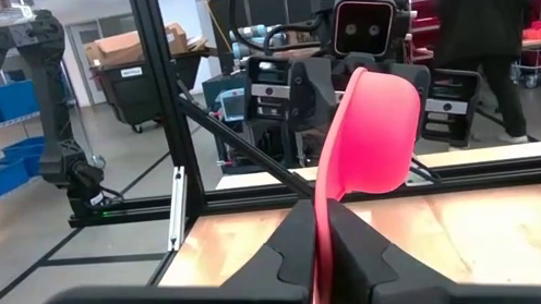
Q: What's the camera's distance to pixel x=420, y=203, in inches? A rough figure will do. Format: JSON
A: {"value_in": 23}
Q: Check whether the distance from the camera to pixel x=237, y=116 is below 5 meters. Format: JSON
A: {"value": true}
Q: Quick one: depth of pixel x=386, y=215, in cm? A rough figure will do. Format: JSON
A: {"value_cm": 58}
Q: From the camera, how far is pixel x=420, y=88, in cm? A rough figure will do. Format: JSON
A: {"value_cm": 26}
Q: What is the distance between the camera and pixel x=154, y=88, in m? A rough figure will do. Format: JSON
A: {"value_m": 0.61}
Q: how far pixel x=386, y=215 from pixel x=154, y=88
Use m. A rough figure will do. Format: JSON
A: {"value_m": 0.45}
